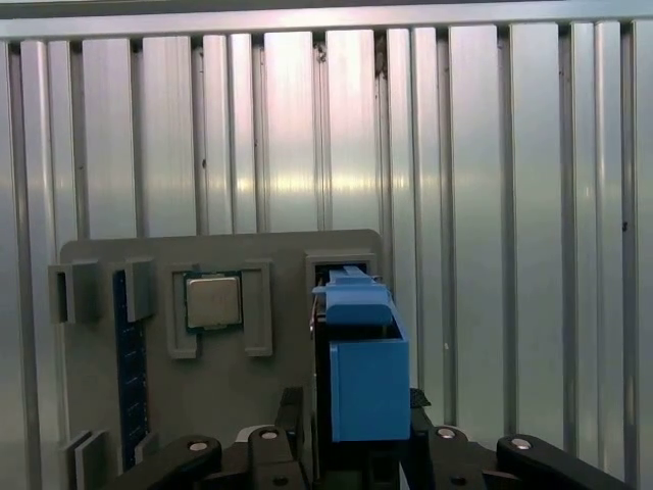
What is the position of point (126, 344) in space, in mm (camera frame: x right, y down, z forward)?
(-117, 56, 238)

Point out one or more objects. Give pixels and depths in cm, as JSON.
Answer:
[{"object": "memory stick", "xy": [120, 369], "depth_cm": 23.3}, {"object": "tray", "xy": [277, 379], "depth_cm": 25.8}, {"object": "square chip", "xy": [212, 300], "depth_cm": 24.8}, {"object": "blue bracket", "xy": [367, 379], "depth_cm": 10.5}, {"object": "slatted metal table", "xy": [256, 134], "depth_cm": 26.5}]

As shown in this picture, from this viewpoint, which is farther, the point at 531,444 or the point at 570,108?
the point at 570,108

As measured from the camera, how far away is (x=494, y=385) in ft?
0.877

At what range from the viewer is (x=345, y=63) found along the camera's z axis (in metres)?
0.263

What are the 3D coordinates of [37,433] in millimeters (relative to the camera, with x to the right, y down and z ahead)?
(-192, 123, 268)

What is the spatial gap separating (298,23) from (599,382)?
30.9 centimetres

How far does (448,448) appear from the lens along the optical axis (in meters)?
0.105

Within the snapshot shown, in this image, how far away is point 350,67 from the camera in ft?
0.862

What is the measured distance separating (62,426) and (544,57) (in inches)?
15.78

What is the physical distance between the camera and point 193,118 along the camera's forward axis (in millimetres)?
266

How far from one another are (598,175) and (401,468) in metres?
0.246

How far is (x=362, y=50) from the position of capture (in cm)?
26.2

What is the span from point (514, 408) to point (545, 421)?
0.022m

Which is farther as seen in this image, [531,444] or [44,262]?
[44,262]

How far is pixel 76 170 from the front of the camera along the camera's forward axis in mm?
266

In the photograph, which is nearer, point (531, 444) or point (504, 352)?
point (531, 444)

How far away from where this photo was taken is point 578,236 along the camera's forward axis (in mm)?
265
